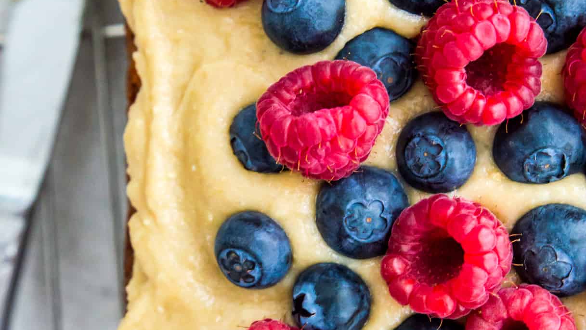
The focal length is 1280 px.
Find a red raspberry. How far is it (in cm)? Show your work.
Pixel: (446, 257)
Opposite edges: (387, 285), (505, 228)
Apparent size = √((505 − 387)² + (285 − 228)²) = 131 px
Real size ≈ 2.0 cm
Depth = focal length × real size / apparent size = 1280 × 2.0 / 131 = 19.5 cm
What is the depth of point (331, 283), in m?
0.20
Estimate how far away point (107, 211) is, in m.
0.27
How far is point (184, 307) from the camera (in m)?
0.21
